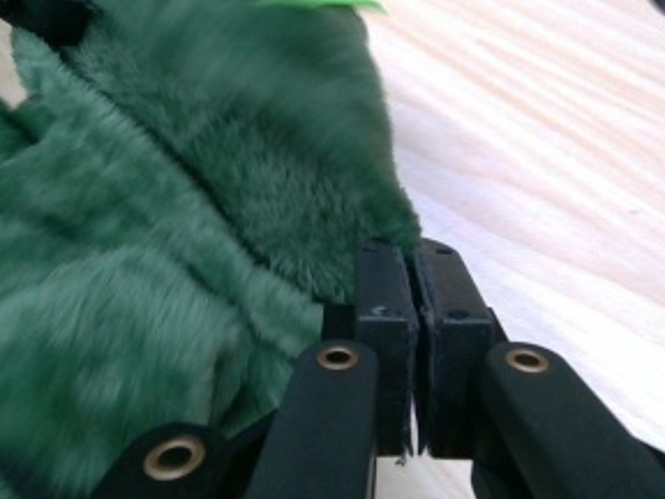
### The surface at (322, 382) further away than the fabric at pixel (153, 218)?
No

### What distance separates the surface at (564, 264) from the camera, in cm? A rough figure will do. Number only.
18

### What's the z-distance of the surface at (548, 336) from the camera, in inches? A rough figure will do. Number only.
7

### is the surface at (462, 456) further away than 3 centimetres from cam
Yes

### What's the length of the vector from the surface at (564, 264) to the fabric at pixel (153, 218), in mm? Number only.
141

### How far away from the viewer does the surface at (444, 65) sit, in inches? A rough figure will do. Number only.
9

